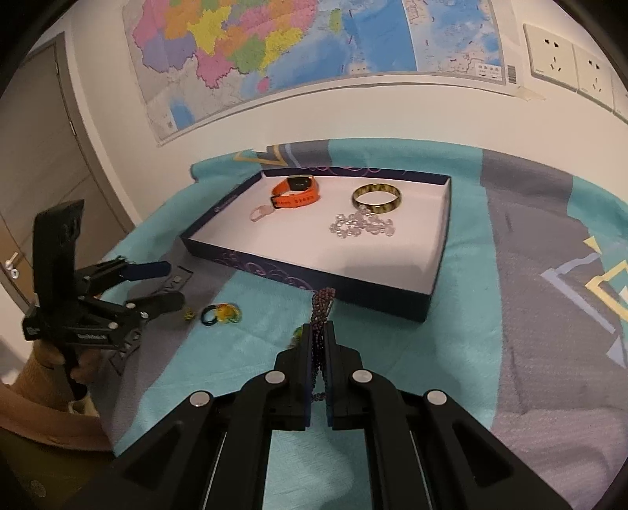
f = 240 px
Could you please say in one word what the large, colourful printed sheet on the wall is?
Map
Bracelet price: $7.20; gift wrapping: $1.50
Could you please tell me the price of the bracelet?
It is $7.20.
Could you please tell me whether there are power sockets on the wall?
Yes, there are power sockets on the wall at the upper right.
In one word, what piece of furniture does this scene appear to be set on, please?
Bed
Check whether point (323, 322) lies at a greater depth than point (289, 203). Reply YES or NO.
NO
